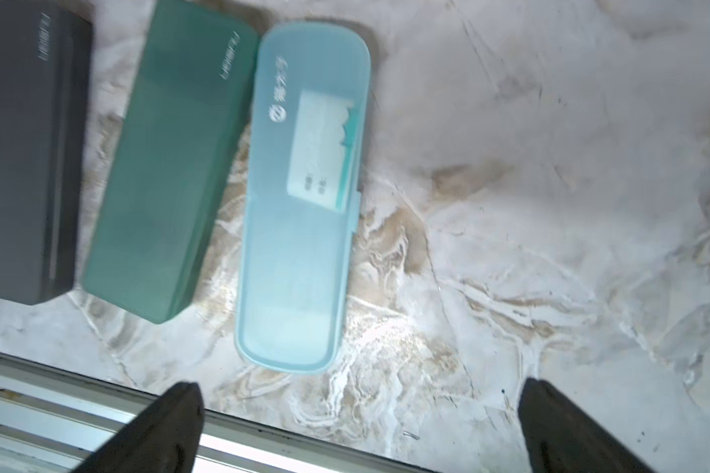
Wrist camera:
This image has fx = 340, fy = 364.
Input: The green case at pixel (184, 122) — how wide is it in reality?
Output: Approx. 0.073 metres.
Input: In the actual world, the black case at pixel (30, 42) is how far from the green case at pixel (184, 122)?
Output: Approx. 0.118 metres.
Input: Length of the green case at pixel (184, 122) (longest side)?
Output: Approx. 0.192 metres.
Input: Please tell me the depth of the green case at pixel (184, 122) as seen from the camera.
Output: Approx. 0.218 metres.
